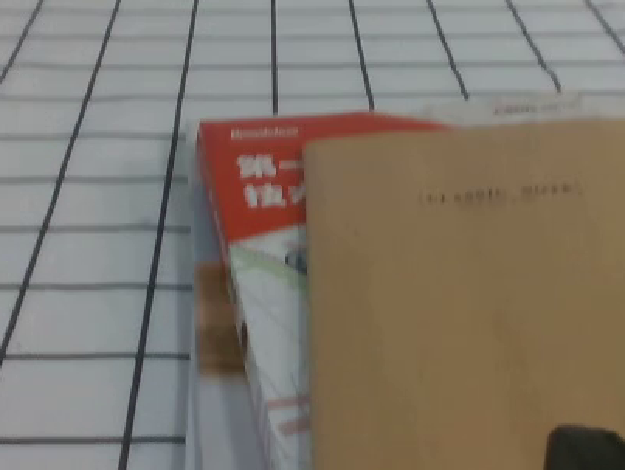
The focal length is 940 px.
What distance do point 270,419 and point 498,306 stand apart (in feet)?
0.27

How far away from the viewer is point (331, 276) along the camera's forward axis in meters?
0.30

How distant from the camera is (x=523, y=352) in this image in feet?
0.89

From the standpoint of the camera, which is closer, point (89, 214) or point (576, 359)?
point (576, 359)

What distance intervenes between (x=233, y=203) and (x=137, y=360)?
7.3cm

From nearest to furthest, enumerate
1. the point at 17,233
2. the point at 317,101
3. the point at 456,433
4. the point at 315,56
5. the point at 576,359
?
1. the point at 456,433
2. the point at 576,359
3. the point at 17,233
4. the point at 317,101
5. the point at 315,56

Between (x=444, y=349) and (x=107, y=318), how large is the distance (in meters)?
0.13

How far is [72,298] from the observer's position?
13.53 inches

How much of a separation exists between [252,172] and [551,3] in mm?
295

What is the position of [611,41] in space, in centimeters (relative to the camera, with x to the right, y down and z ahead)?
(16.5, -10.7, 54.5)

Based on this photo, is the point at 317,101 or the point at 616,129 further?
the point at 317,101

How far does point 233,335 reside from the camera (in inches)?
12.06

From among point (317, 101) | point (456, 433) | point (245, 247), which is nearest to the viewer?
point (456, 433)

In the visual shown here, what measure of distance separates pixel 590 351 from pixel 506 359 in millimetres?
25

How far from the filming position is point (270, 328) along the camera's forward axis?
0.29 m

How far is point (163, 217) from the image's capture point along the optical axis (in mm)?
388

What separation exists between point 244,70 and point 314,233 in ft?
0.67

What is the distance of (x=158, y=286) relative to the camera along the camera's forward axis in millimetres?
351

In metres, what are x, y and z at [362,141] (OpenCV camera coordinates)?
(0.020, -0.037, 0.381)

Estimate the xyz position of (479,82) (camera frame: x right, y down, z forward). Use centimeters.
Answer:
(8.6, -7.8, 49.8)

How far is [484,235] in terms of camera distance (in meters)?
0.32

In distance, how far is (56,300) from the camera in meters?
0.34
